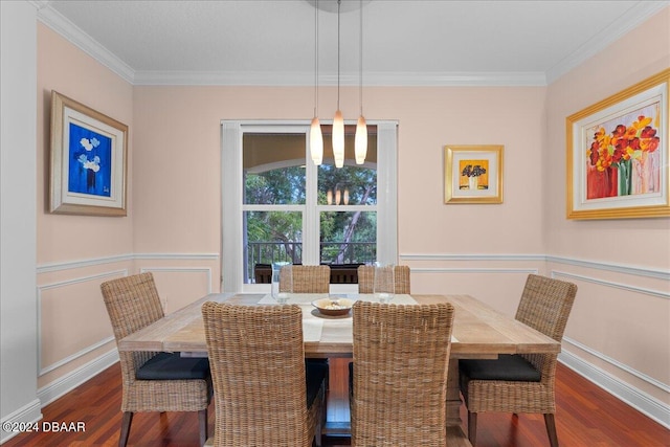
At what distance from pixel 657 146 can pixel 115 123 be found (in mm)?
4135

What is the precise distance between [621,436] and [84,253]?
3899 millimetres

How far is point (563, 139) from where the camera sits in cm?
331

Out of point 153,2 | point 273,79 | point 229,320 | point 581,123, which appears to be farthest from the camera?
point 273,79

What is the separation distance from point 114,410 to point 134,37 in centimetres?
276

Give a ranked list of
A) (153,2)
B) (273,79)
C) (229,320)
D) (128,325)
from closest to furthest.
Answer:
(229,320) < (128,325) < (153,2) < (273,79)

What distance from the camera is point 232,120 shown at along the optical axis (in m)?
3.60

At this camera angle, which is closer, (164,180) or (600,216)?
(600,216)

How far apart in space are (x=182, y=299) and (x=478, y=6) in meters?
3.52

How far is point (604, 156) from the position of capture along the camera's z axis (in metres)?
2.79

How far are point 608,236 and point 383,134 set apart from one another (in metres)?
2.06

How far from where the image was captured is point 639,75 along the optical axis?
8.21 ft

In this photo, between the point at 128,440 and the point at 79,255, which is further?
the point at 79,255

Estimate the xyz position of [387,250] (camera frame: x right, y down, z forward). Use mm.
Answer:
(526, 271, 3615)

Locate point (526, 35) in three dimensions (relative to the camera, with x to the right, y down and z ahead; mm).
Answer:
(1488, -1468, 2830)

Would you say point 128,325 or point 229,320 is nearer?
point 229,320

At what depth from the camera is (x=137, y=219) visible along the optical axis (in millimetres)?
3592

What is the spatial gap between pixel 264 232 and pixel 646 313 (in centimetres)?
313

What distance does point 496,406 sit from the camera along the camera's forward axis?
1846 millimetres

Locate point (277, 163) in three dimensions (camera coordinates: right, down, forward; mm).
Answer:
(-588, -615, 3746)

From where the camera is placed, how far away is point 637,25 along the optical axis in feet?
8.29

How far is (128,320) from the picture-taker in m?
1.94

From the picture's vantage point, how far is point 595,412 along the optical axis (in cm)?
239
